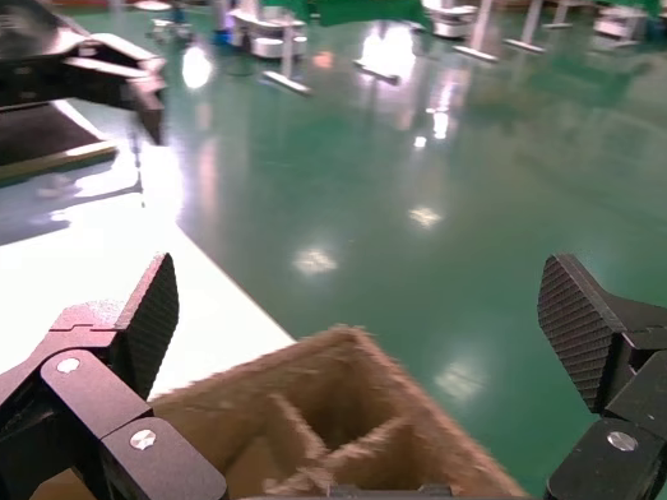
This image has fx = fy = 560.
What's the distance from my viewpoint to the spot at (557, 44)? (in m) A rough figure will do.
It's about 5.94 meters away.

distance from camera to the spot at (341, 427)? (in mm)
Looks like 567 millimeters.

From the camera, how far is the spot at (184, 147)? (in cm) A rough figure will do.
Estimated at 321 centimeters.

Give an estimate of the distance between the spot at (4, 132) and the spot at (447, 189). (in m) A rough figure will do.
The distance is about 2.01 meters.

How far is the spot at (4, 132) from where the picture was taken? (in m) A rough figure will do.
It's roughly 1.93 meters from the lens.

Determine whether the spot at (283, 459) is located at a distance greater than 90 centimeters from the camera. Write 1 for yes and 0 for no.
0

